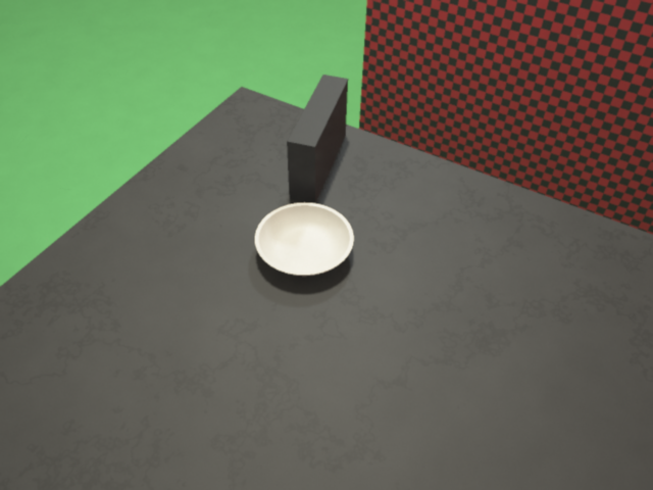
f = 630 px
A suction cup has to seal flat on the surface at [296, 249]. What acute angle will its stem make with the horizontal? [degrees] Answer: approx. 90 deg
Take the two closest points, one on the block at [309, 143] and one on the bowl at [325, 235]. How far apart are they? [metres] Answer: approx. 0.017 meters
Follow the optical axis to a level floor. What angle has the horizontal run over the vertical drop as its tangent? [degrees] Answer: approx. 43 deg
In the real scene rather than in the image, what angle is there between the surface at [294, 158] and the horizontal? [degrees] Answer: approx. 90 deg
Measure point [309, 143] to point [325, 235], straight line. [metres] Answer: approx. 0.081 meters
